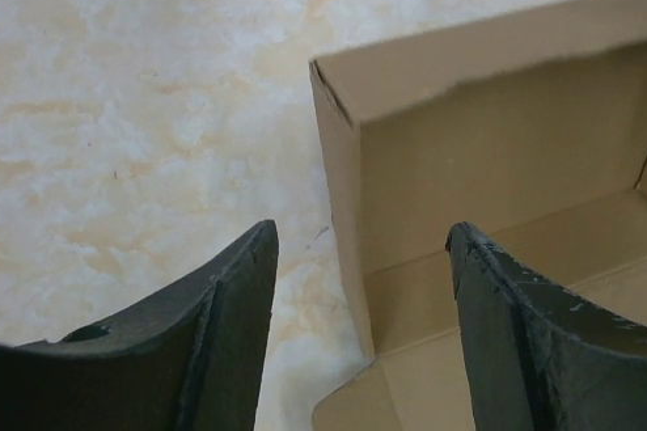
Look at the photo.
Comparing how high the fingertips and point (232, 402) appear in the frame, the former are higher.
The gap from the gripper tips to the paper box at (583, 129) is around 25.4 centimetres.
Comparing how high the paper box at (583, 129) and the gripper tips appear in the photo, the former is higher.
